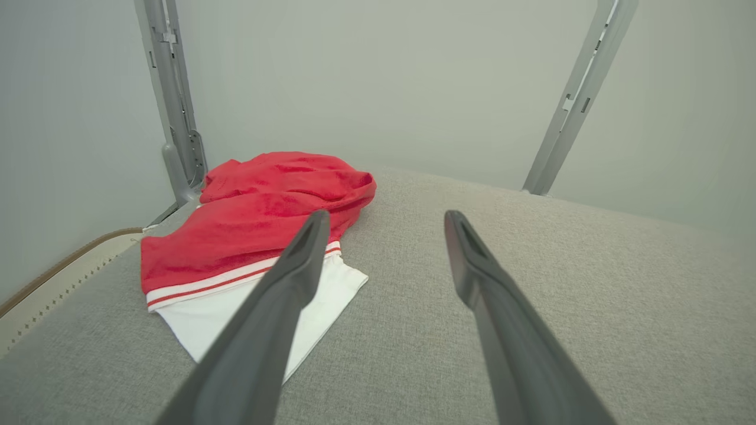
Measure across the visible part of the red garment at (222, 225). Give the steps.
Real size ≈ 22.3 cm
Edge pixels: (141, 254), (370, 175)
Size in the image = √((370 − 141)² + (254 − 175)²) = 242 px
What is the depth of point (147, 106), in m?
0.65
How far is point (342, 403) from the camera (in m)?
0.19
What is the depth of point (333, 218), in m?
0.30
